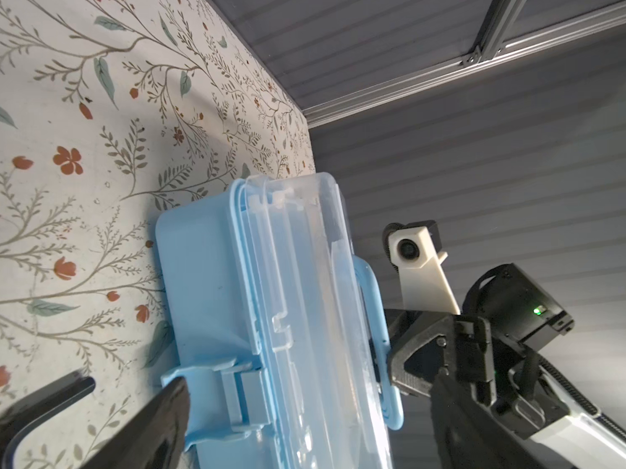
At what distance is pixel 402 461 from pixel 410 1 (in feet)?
3.29

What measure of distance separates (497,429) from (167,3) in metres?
0.39

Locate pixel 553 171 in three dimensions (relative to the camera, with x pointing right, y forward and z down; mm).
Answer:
(555, 657, -137)

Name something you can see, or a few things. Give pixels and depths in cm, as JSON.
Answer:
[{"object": "blue latch", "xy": [228, 392], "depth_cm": 17.0}]

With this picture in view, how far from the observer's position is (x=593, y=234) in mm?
639

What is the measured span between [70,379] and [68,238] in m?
0.07

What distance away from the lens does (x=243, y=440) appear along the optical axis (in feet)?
0.57

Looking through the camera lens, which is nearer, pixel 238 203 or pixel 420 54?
pixel 238 203

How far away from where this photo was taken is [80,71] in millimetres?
182

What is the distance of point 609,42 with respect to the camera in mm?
623

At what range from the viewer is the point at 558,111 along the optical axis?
0.65 m

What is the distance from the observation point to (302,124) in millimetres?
707

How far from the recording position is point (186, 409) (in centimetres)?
9.3

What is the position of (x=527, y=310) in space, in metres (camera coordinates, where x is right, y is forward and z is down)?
(0.205, 0.274, 0.068)

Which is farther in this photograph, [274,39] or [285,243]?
[274,39]

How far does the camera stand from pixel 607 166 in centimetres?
62.8

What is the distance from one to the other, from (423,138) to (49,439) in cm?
79.9

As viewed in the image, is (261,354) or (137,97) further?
(137,97)
